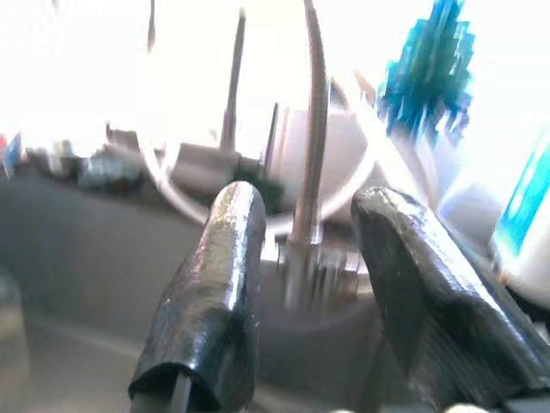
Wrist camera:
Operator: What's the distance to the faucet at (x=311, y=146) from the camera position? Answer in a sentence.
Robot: It's roughly 20.9 cm from the lens.
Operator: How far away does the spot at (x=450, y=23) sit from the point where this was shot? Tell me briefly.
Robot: About 21.8 cm from the camera.
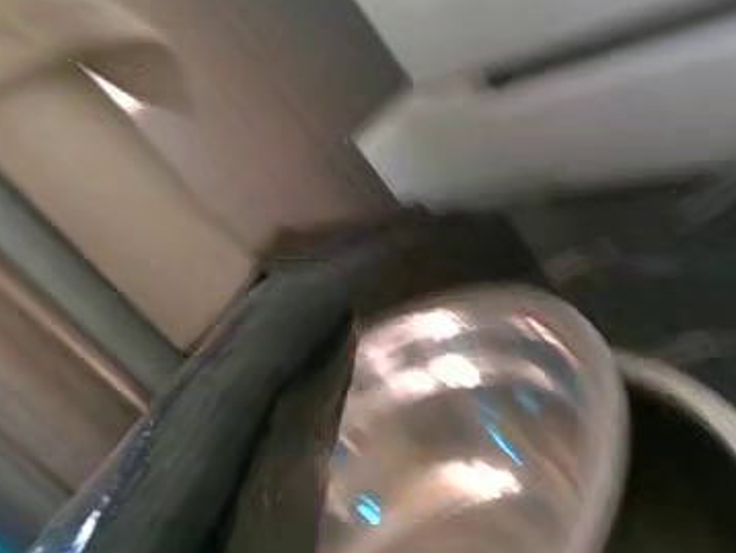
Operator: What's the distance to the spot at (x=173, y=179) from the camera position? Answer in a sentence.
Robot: It's roughly 42.2 cm from the lens.
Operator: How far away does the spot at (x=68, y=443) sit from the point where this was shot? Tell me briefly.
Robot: About 29.7 cm from the camera.
